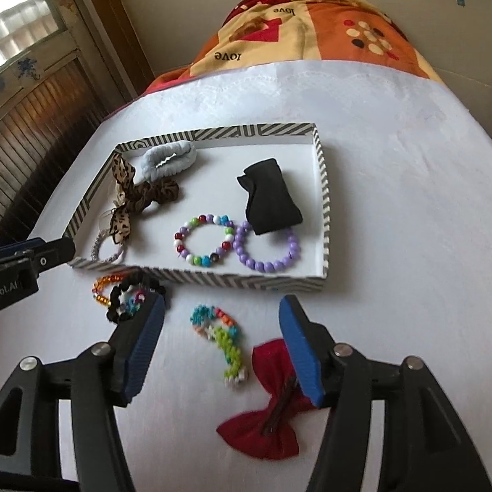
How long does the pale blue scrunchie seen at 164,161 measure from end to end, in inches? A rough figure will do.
Approximately 3 inches.
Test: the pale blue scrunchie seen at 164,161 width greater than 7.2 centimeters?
Nope.
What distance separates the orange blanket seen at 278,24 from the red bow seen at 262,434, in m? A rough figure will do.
Approximately 0.70 meters.
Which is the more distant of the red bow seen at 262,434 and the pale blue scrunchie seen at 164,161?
The pale blue scrunchie.
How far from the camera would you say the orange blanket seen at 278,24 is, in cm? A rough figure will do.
Approximately 44 centimeters.
